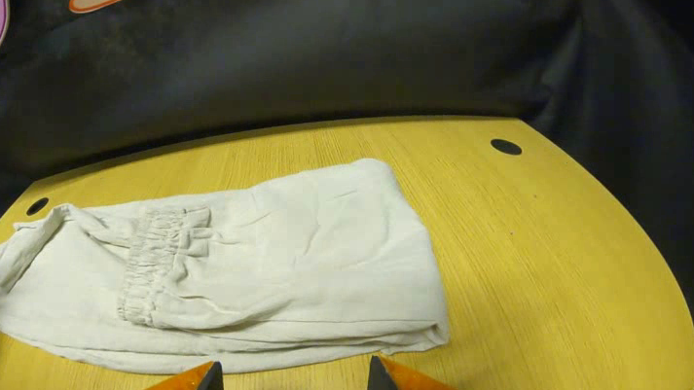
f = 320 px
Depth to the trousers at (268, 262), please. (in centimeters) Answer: It's roughly 23.9cm from the lens.
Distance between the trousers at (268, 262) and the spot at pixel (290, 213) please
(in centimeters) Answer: That's roughly 5.9cm.
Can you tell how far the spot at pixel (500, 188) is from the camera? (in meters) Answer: That's 0.371m.
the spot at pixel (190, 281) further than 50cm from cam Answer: No
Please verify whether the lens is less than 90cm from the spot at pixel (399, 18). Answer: Yes
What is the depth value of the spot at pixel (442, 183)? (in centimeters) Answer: Around 37.8cm.
